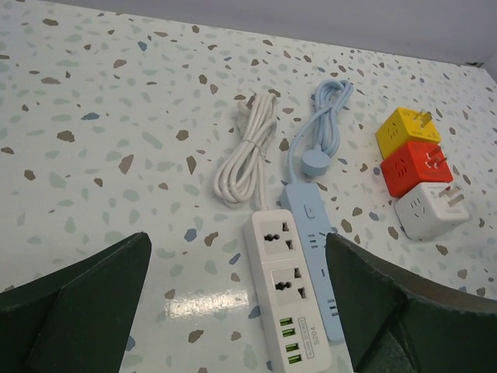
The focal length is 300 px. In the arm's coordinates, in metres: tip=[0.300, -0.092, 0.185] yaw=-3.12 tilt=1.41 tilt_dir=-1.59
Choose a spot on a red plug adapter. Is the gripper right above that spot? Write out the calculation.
Red plug adapter: at (418, 162)
Where the gripper would land: (196, 307)
Offset right in the picture ~ 0.267 m
Offset up in the picture ~ 0.183 m
Picture right, in the arm's axes = (cos(yaw), sin(yaw)) = (cos(-3.12), sin(-3.12)) = (-1.000, -0.022)
Picture up, in the arm's axes = (-sin(yaw), cos(yaw)) = (0.022, -1.000)
Move = offset right * picture right + offset up * picture up = 0.267 * (-1.000, -0.022) + 0.183 * (0.022, -1.000) = (-0.263, -0.189) m
Goal = tip + move = (0.300, -0.092) + (-0.263, -0.189) = (0.037, -0.281) m
Distance to move = sqrt((-0.263)**2 + (-0.189)**2) = 0.324 m
Lined up (within 0.02 m)? 0.324 >= 0.02, so no
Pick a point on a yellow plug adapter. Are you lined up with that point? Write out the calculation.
Yellow plug adapter: at (408, 124)
Where the gripper would land: (196, 307)
Offset right in the picture ~ 0.273 m
Offset up in the picture ~ 0.252 m
Picture right, in the arm's axes = (cos(yaw), sin(yaw)) = (cos(-3.12), sin(-3.12)) = (-1.000, -0.022)
Picture up, in the arm's axes = (-sin(yaw), cos(yaw)) = (0.022, -1.000)
Move = offset right * picture right + offset up * picture up = 0.273 * (-1.000, -0.022) + 0.252 * (0.022, -1.000) = (-0.267, -0.258) m
Goal = tip + move = (0.300, -0.092) + (-0.267, -0.258) = (0.033, -0.350) m
Distance to move = sqrt((-0.267)**2 + (-0.258)**2) = 0.371 m
Lined up (within 0.02 m)? 0.371 >= 0.02, so no
